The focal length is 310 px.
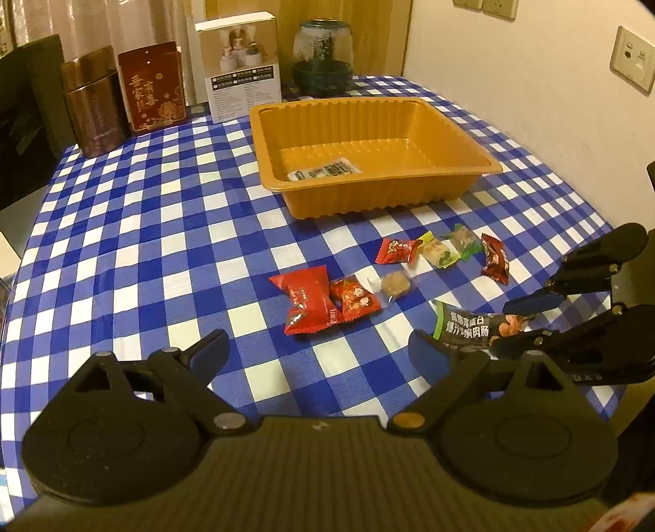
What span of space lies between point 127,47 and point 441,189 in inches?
56.55

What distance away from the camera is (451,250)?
295 mm

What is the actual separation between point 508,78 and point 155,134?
688 mm

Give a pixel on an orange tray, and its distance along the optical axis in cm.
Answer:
(376, 201), 31.8 cm

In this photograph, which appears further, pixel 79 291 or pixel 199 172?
pixel 199 172

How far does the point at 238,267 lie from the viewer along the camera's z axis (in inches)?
10.97

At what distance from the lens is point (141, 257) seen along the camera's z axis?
28.0 centimetres

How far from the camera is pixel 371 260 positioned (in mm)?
288

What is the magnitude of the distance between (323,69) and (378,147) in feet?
0.76

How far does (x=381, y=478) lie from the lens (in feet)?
0.14

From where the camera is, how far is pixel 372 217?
12.82 inches

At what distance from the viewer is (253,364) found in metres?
0.22

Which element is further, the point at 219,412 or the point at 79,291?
the point at 79,291

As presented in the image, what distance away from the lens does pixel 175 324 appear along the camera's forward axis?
23.4 centimetres

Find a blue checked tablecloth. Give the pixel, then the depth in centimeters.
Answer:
[123, 229], 30.5 centimeters

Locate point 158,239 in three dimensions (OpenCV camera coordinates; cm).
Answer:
(-17.5, -2.0, 29.8)

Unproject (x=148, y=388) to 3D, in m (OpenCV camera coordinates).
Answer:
(-0.053, 0.041, 0.078)

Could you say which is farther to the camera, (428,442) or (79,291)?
(79,291)

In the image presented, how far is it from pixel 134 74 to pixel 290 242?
42.1 cm
